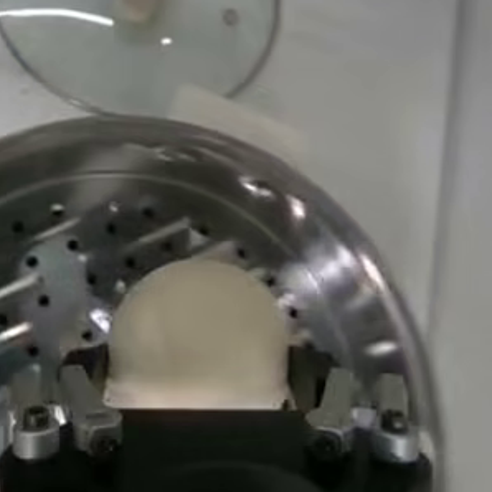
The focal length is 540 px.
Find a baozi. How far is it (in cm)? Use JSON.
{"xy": [193, 337], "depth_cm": 21.5}
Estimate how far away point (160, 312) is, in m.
0.222
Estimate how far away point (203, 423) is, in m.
0.157
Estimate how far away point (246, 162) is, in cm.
28.5
